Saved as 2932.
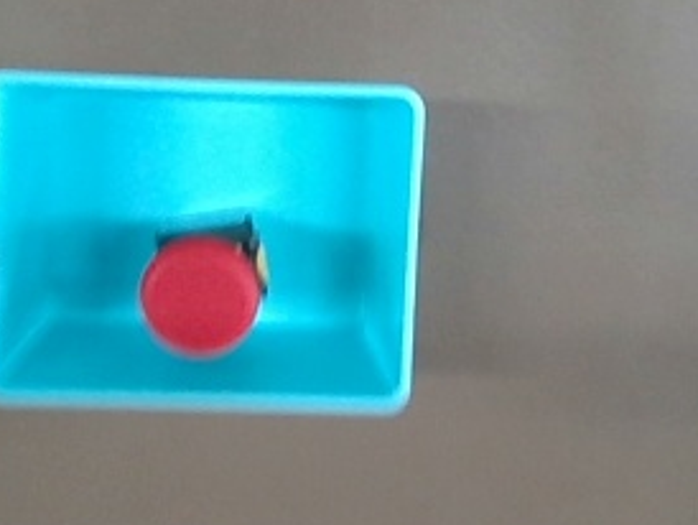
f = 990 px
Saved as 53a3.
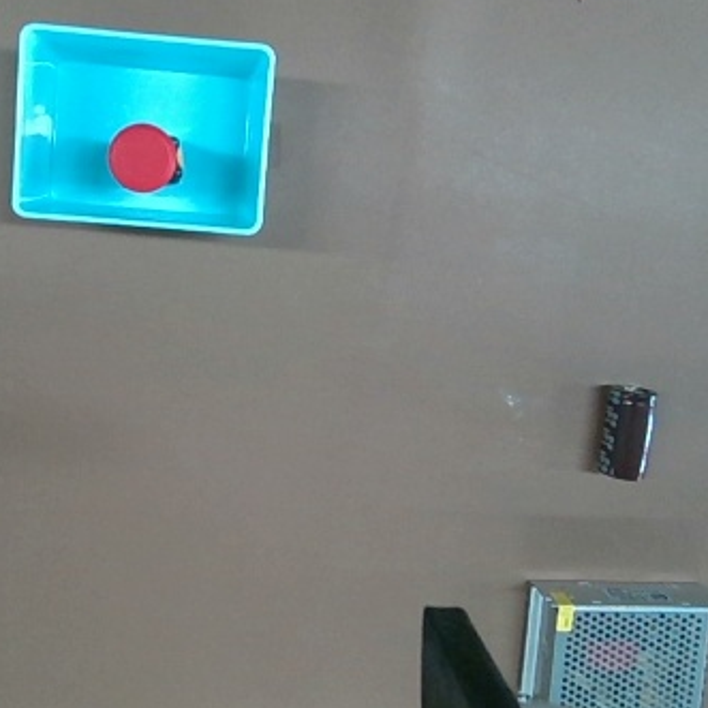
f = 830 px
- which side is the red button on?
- Left
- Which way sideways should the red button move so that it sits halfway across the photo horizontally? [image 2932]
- Right
